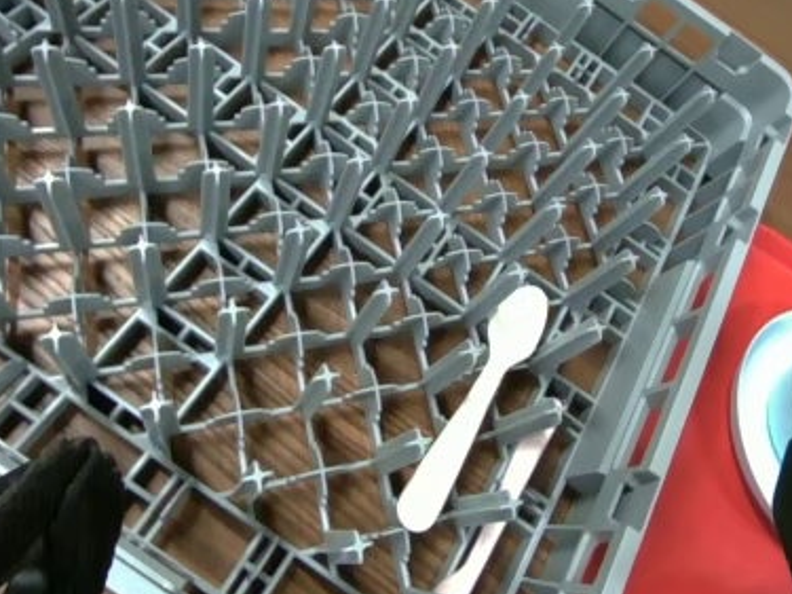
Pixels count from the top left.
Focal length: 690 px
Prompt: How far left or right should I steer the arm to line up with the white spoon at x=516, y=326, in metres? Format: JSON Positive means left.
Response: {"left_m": -0.041}

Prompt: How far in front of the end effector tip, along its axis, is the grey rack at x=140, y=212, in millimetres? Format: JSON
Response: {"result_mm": 295}

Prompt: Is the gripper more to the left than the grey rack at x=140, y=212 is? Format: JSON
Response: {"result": false}

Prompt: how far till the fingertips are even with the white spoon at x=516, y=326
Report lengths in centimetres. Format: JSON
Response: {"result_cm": 27.8}

